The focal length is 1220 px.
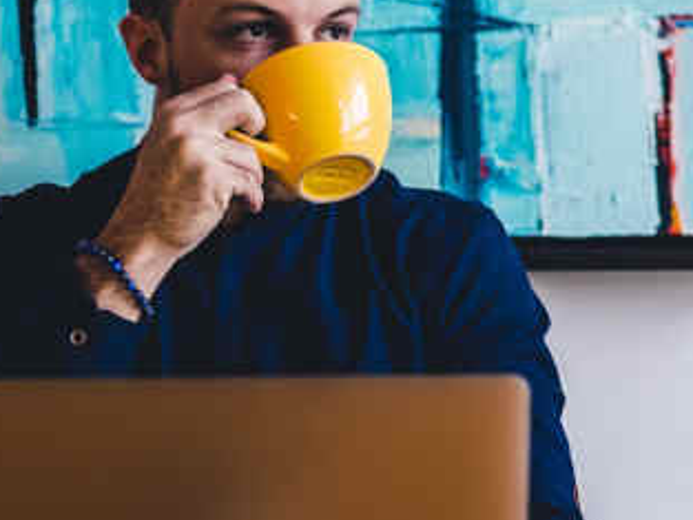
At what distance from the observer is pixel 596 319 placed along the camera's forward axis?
64.7 inches

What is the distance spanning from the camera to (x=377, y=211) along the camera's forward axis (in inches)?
53.8

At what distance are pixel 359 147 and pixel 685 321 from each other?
29.2 inches

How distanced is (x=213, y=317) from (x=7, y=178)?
17.1 inches

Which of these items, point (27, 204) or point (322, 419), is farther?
point (27, 204)

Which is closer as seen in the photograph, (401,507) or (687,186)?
(401,507)

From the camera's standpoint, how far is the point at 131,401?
57 cm

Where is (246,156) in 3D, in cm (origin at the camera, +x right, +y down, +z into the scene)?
(-9, -9, 107)

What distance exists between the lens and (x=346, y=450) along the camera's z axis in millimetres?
575

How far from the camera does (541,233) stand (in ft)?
5.21

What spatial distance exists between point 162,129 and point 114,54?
0.54 metres

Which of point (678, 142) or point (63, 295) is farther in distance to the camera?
point (678, 142)

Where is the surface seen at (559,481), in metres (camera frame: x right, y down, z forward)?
(0.19, 0.20, 1.12)

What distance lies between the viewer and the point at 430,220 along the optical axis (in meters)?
1.36

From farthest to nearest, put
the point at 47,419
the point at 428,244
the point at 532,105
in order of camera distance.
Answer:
the point at 532,105, the point at 428,244, the point at 47,419

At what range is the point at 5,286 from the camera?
1.24 metres

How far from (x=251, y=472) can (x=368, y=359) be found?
2.32 feet

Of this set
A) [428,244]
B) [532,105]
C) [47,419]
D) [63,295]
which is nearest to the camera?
[47,419]

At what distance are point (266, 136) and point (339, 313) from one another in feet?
0.91

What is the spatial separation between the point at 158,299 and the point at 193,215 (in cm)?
23

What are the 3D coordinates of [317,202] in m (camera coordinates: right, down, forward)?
(-0.03, -0.06, 1.23)

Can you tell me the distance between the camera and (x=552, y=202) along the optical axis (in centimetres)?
159

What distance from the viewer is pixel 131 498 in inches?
22.6
